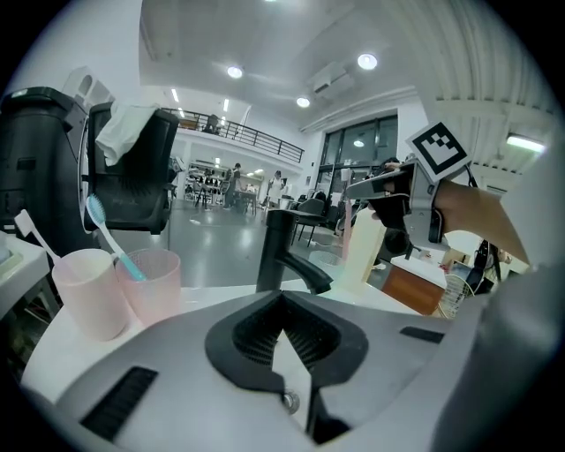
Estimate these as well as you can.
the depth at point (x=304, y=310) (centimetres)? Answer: In this image, the depth of point (x=304, y=310) is roughly 7 cm.
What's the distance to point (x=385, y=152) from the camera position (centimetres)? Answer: The distance from the camera to point (x=385, y=152) is 330 cm.
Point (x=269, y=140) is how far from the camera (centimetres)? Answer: In this image, the depth of point (x=269, y=140) is roughly 546 cm.
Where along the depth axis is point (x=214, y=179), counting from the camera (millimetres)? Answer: From the lens, point (x=214, y=179) is about 4878 mm away.
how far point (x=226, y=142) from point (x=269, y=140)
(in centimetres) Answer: A string stretched from point (x=226, y=142) to point (x=269, y=140) would measure 194 cm.
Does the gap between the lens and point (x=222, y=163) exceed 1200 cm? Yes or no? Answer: No
